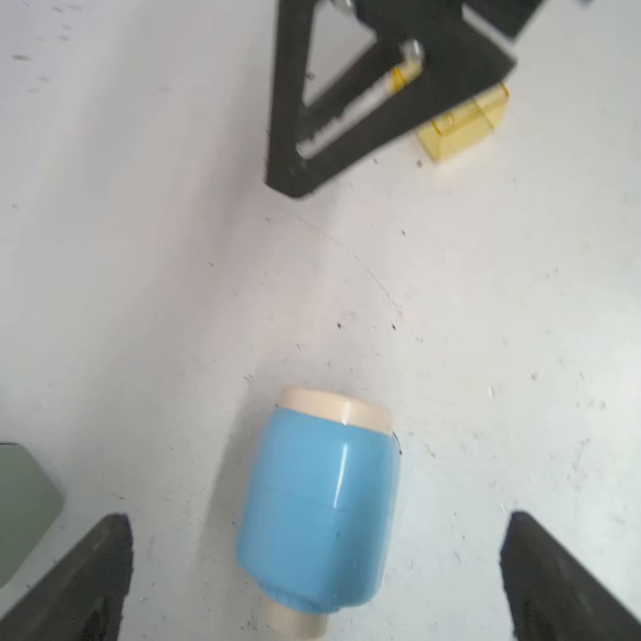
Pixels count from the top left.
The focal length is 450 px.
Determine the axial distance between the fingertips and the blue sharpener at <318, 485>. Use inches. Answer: Around 1.8 in to go.
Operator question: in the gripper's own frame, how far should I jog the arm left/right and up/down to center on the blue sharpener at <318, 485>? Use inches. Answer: You'd move 0.3 in to the right and 1.7 in down.
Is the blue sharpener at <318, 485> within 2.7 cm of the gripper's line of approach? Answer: no
